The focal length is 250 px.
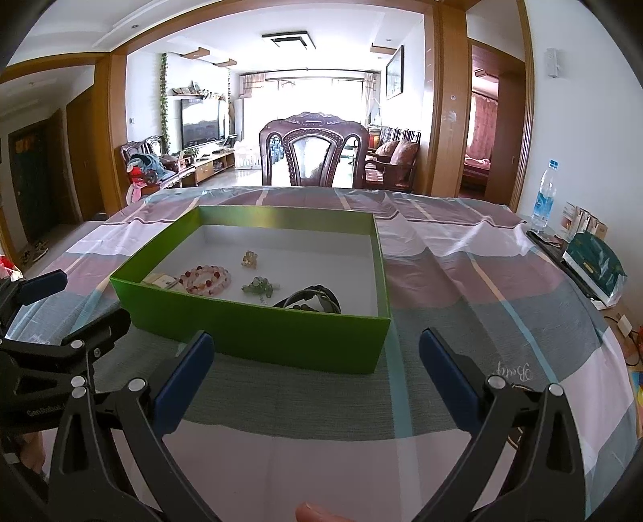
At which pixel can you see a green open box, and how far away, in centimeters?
(257,325), 18.2 centimeters

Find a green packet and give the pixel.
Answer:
(594,261)

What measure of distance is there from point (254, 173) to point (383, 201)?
398.9 cm

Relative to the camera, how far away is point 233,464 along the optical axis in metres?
0.127

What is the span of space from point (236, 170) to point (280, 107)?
180.2 centimetres

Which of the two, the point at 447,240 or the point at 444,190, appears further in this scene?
the point at 444,190

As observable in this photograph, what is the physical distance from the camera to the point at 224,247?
0.381m

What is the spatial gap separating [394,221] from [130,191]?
315.7cm

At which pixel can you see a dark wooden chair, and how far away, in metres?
[313,151], 0.923 metres

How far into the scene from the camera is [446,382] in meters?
0.077

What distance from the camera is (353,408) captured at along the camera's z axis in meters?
0.176

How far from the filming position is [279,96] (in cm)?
455.9

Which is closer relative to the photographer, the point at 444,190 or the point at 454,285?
the point at 454,285

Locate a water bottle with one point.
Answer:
(545, 197)

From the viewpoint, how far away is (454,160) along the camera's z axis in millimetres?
1776

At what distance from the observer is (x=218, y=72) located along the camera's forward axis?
12.098ft

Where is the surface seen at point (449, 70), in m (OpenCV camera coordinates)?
(1.089, -1.588, 1.371)

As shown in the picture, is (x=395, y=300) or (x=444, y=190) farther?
(x=444, y=190)

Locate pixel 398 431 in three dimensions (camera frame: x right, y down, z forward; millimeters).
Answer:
(63, 133, 154)

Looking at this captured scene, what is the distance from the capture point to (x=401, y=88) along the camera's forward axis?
2780mm

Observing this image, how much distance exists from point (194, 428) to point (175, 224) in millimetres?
265

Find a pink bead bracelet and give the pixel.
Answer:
[206, 279]

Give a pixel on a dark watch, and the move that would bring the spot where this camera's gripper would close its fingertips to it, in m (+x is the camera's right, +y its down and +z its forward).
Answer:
(312, 301), offset (-0.007, 0.005, 0.128)
